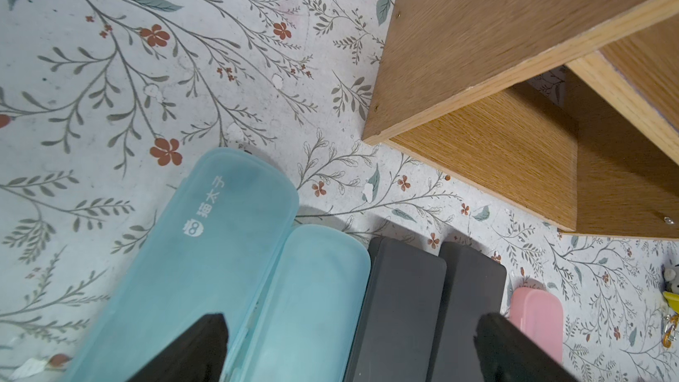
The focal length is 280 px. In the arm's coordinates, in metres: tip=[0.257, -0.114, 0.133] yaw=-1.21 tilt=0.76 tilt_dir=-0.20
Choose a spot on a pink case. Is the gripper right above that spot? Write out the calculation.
Pink case: at (537, 310)
Going straight down, the gripper lands at: (283, 270)
Offset right in the image ≈ 0.292 m
Offset up in the image ≈ -0.064 m
Image right, in the arm's axes = (cos(yaw), sin(yaw)) = (cos(-1.21), sin(-1.21)) = (0.353, -0.936)
Image up, in the arm's axes = (-sin(yaw), cos(yaw)) = (0.936, 0.353)
Move = offset right · image right + offset up · image up = 0.292 · (0.353, -0.936) + (-0.064) · (0.936, 0.353) = (0.043, -0.296) m
New position = tip + move = (0.257, -0.114) + (0.043, -0.296) = (0.300, -0.410) m
Length of the move = √(0.043² + (-0.296)²) = 0.299 m
Lined up (within 0.02 m)? 0.299 ≥ 0.02, so no
